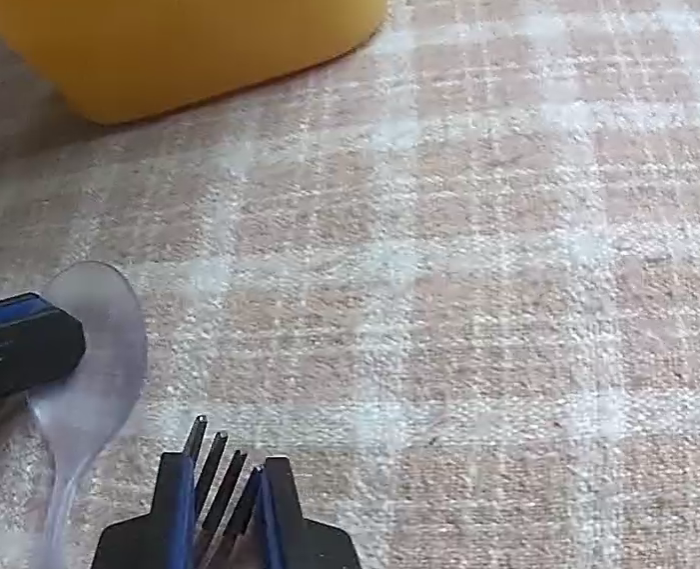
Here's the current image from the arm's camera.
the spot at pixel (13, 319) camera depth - 5.4 in
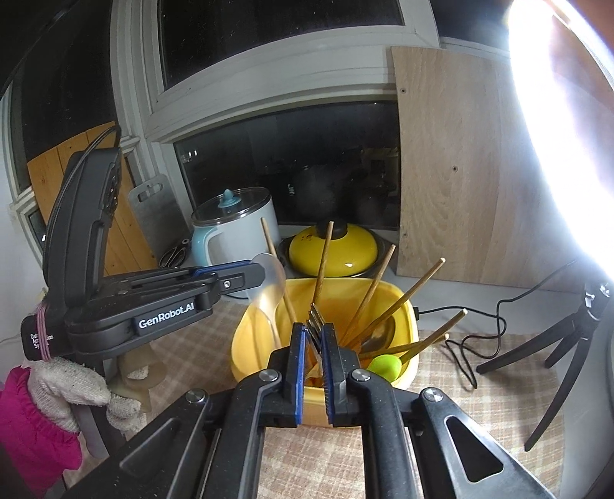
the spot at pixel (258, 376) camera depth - 3.1 in
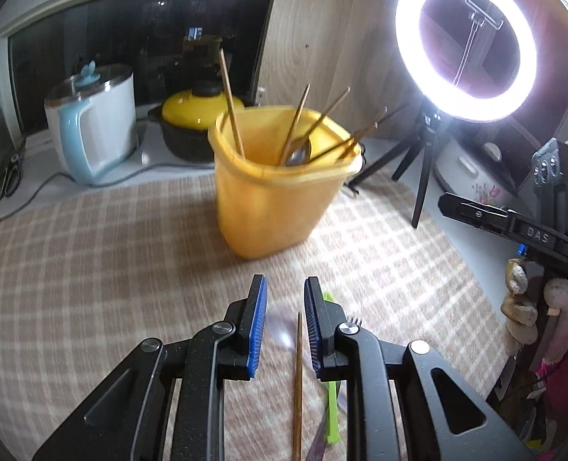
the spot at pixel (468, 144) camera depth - 17.7 in
